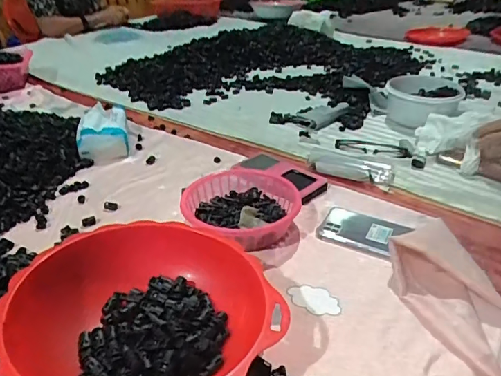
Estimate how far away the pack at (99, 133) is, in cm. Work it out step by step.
Opposite edges: (98, 102), (98, 164)
True size: about 12.5 cm
Size in pixels = 164 - 102 = 62 px
Focal length: about 450 px
Distance from the camera = focal length * true size / size in pixels = 450 * 12.5 / 62 = 90.7 cm
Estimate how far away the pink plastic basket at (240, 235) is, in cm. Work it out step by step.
Opposite edges: (179, 209), (301, 209)
True size: about 18.0 cm
Size in pixels = 301 - 179 = 122 px
Distance from the camera = focal length * true size / size in pixels = 450 * 18.0 / 122 = 66.4 cm
